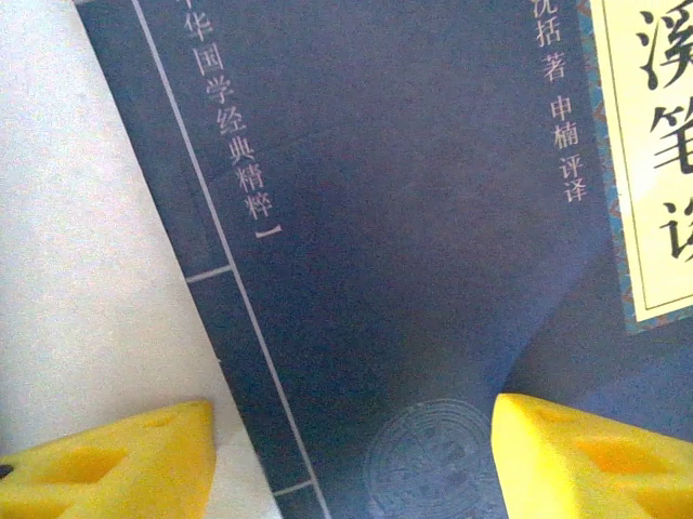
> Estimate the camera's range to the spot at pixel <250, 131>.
around 73 millimetres
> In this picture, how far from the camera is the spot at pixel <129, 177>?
around 79 millimetres
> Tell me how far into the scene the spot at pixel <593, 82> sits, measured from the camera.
around 79 millimetres
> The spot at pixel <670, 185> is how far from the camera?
around 84 millimetres
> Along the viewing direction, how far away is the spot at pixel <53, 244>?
around 79 millimetres
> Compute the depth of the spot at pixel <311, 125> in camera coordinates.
around 74 millimetres
